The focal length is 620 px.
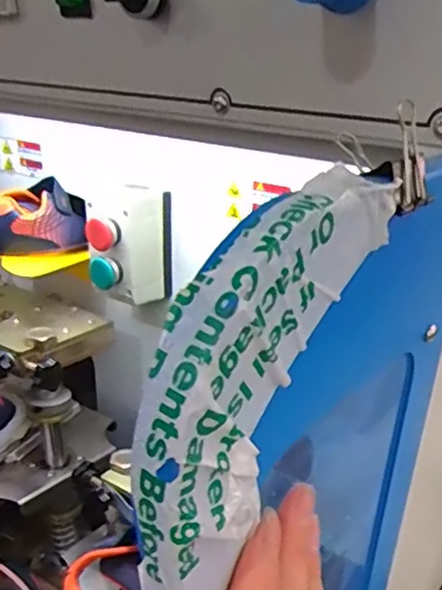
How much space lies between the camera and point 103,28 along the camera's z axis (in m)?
0.42

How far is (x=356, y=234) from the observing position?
0.21m

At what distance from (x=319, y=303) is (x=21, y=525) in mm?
835

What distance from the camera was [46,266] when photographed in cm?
79.5

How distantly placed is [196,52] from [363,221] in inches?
9.34

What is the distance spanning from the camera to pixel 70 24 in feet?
1.42

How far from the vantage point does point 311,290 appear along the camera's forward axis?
0.646 feet

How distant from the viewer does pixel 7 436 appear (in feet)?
2.62

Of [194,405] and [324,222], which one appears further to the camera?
[324,222]

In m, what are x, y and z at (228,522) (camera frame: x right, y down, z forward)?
(0.002, 0.069, 0.178)

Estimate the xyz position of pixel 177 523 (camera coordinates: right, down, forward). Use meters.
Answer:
(-0.012, 0.064, 0.163)

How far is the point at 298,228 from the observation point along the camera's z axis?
0.595 feet

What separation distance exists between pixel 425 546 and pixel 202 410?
53.9cm

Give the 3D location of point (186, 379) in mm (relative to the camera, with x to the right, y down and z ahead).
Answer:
(-9, 23, 160)

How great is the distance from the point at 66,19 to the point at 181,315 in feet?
1.06

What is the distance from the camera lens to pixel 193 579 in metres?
0.18

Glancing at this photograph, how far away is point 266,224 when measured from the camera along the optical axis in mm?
180

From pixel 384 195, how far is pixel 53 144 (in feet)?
2.29

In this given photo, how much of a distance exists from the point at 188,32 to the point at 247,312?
280 mm
